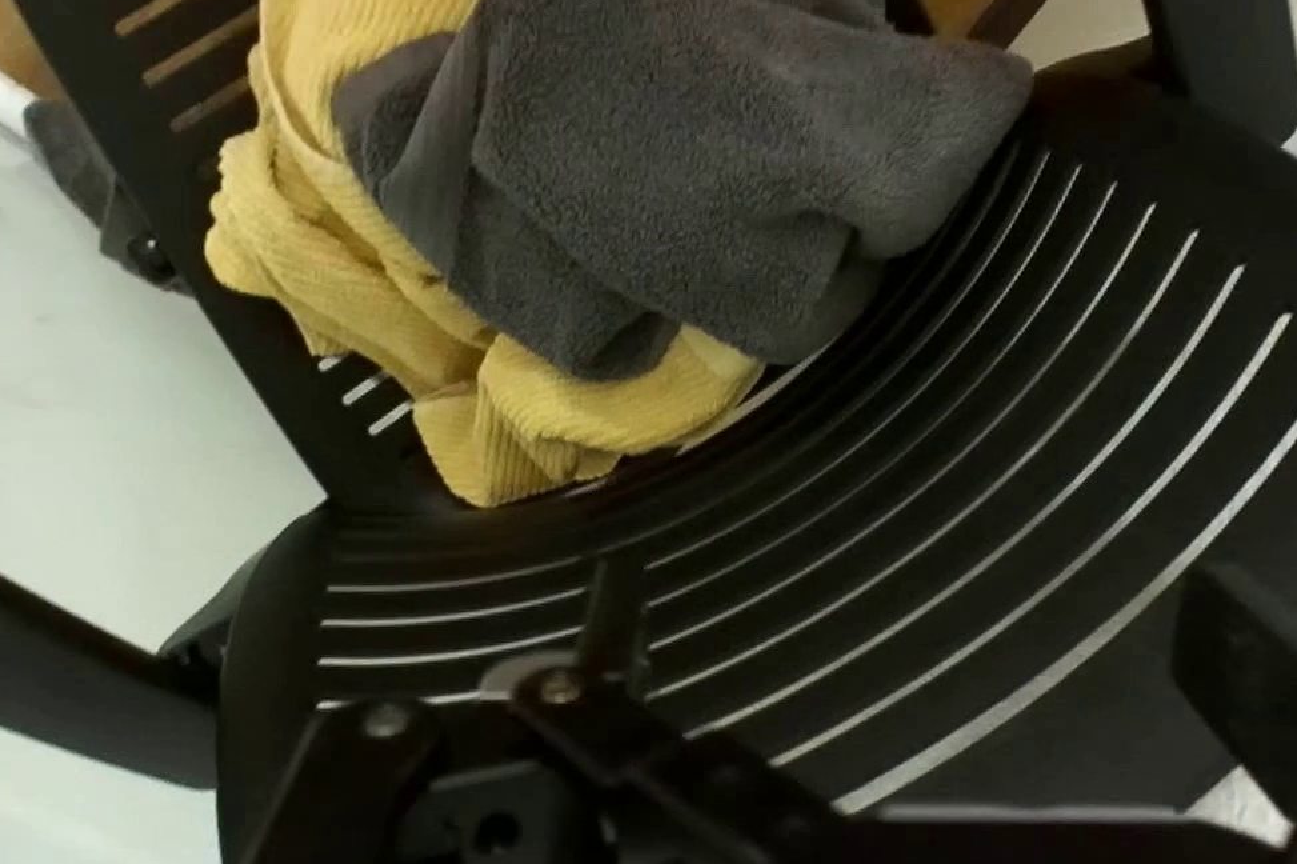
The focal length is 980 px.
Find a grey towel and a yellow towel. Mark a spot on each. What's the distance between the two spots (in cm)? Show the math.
Grey towel: pixel (656, 162), depth ≈ 42.5 cm
Yellow towel: pixel (525, 428), depth ≈ 53.6 cm
Difference in the image plane ≈ 13.7 cm
Depth difference = 53.6 − 42.5 = 11.1 cm
Straight-line distance = √(difference in the image plane² + depth difference²) = √(13.7² + 11.1²) = 17.6 cm
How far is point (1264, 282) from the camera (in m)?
0.334
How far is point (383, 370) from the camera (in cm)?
61.9
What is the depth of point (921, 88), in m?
0.432
